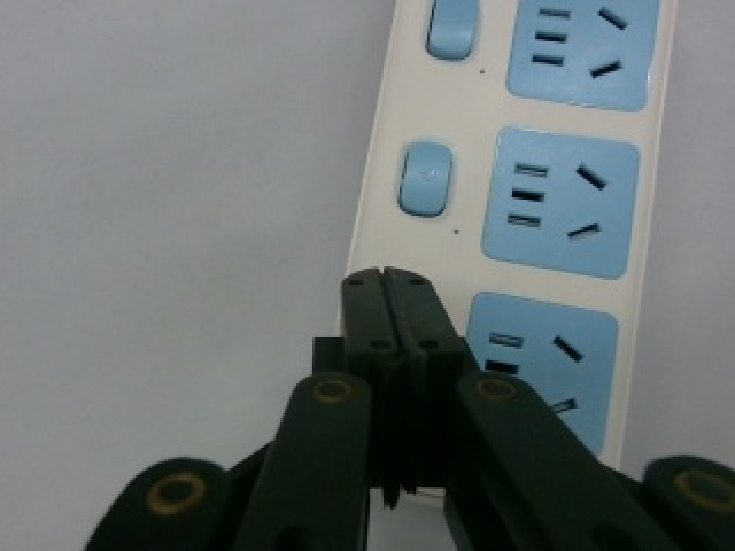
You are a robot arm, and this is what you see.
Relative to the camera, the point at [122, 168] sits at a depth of 16.0 cm.
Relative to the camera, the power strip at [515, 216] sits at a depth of 12.5 cm.
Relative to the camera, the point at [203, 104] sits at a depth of 16.1 cm.
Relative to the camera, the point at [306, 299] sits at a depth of 15.2 cm.
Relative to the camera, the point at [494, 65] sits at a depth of 12.9 cm.
